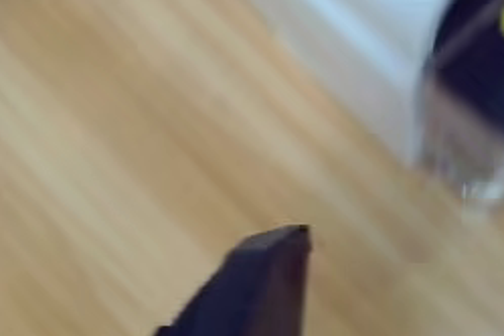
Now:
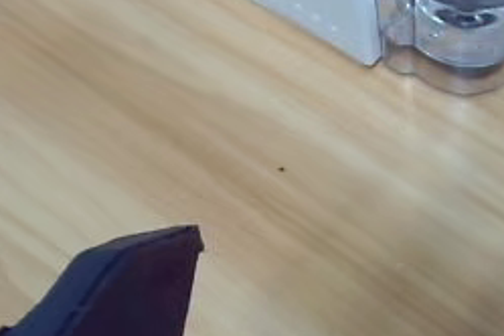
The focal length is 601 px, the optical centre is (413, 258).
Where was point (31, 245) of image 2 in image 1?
[112, 268]
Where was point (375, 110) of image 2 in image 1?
[404, 206]
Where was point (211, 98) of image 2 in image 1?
[270, 168]
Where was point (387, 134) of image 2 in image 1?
[410, 230]
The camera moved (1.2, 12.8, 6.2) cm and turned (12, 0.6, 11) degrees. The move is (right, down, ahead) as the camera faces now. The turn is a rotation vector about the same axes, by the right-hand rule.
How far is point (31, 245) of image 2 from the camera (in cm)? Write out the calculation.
Same point in image 1: (112, 268)
Lens distortion: small
Corrected for the turn = (112, 268) rotated by (-12, -0.6, -11) degrees = (113, 457)
Parallax in y = 457 - 245 = 212 px
Pixels from centre = 457 - 258 = 199 px
Depth = (focal length × move down - pixels from centre × move ahead) / parallax = (601 × 12.8 - 199 × 6.2) / 212 = (7692.8 - 1233.8) / 212 = 6459 / 212 = 30.5 cm
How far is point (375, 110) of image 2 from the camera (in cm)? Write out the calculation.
Same point in image 1: (404, 206)
Lens distortion: small
Corrected for the turn = (404, 206) rotated by (-12, -0.6, -11) degrees = (400, 335)
Parallax in y = 335 - 110 = 225 px
Pixels from centre = 335 - 258 = 77 px
Depth = (focal length × move down - pixels from centre × move ahead) / parallax = (601 × 12.8 - 77 × 6.2) / 225 = (7692.8 - 477.4) / 225 = 7215.4 / 225 = 32.1 cm
